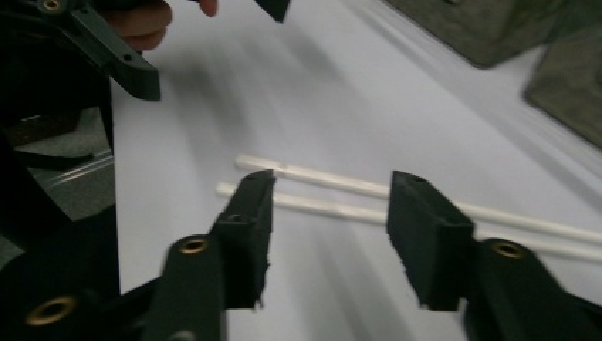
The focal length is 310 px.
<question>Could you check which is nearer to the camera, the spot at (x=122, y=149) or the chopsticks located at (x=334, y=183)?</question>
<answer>That would be the chopsticks located at (x=334, y=183).</answer>
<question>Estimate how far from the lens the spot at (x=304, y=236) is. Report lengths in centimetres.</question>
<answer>I'd estimate 16.4 cm.</answer>
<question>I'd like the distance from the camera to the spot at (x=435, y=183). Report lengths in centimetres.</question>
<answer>Its depth is about 17.1 cm.</answer>
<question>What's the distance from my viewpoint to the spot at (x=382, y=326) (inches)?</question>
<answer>5.3 in, roughly.</answer>
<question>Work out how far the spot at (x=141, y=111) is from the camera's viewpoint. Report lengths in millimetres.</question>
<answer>251 mm.</answer>
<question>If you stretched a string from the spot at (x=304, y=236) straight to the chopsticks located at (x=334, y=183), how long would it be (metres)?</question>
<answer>The distance is about 0.036 m.</answer>
